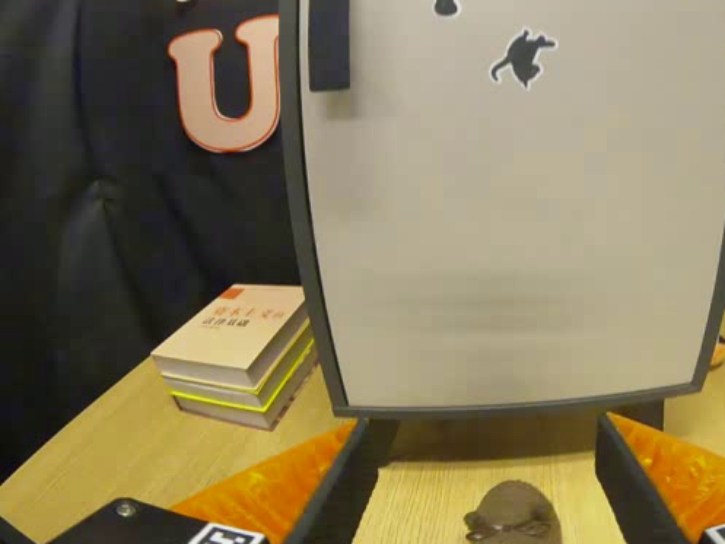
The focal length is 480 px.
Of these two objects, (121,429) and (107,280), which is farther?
(107,280)

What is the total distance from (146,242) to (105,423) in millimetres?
597

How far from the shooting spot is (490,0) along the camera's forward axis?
0.247 m

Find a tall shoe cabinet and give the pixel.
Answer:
(512,165)

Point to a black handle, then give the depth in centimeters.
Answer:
(328, 9), 26.4 centimeters

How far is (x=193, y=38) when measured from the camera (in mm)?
833

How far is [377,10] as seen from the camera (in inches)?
10.46

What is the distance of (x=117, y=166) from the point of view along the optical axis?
994mm

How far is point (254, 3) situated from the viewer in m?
0.766

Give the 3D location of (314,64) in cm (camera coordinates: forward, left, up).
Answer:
(28.1, 3.7, 14.9)

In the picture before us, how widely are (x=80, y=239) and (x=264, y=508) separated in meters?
1.118

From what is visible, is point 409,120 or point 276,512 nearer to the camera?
point 276,512

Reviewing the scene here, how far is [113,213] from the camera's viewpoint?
1035mm

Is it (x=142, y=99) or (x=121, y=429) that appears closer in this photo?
(x=121, y=429)

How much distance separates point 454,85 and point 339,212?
124 mm

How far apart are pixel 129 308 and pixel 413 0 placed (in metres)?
1.082

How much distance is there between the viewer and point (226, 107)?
868 mm

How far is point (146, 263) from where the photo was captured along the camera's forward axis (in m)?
1.069

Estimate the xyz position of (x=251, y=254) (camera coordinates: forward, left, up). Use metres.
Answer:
(0.989, 0.235, 0.038)
